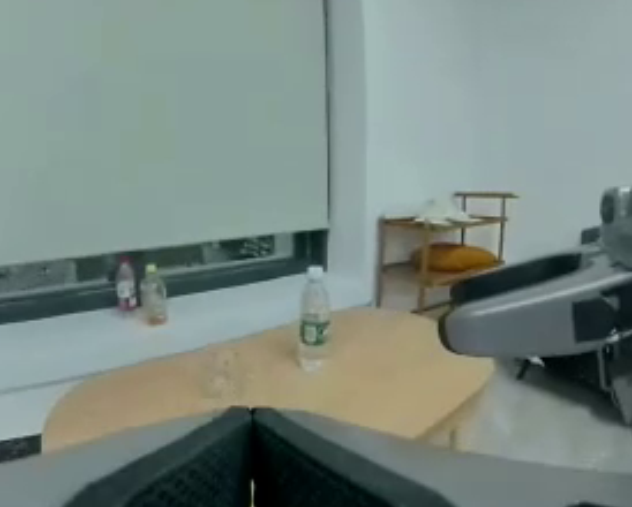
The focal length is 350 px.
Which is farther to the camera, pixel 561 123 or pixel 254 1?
pixel 561 123

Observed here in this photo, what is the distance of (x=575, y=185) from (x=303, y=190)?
1.493m

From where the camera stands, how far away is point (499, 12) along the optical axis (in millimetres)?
1785

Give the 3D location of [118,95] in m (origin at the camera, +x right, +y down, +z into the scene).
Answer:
(-0.638, -0.531, 0.972)

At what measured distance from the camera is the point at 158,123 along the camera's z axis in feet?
3.534

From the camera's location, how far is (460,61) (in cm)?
180.6

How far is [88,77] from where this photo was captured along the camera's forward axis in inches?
35.27

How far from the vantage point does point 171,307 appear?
1.229m

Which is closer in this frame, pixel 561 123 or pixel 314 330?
pixel 314 330

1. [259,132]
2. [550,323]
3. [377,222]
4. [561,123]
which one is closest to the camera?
[550,323]

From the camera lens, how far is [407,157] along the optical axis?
1619 mm

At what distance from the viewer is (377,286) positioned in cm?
162.4

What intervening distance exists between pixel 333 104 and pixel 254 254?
81.2 cm

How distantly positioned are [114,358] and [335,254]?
1.081 meters

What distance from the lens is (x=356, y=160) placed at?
1.507 meters

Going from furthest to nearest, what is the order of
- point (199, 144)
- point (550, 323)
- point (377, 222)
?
1. point (377, 222)
2. point (199, 144)
3. point (550, 323)

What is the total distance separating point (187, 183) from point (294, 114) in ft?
1.847

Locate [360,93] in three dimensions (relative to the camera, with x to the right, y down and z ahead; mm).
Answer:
(207, -681, 1425)

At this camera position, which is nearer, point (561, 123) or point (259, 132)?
point (259, 132)

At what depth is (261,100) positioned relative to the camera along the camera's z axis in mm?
1319

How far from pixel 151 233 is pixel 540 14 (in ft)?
7.647

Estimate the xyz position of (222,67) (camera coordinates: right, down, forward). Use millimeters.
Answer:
(-335, -708, 1187)

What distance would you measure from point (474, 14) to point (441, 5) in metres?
0.380
